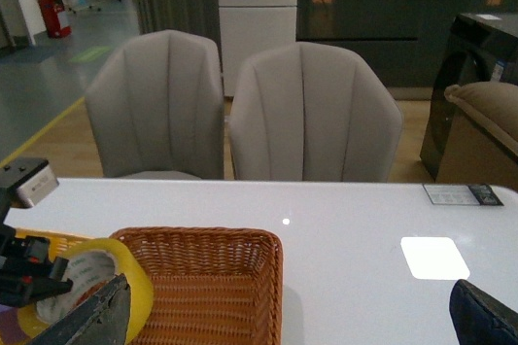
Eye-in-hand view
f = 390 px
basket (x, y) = x=210, y=334
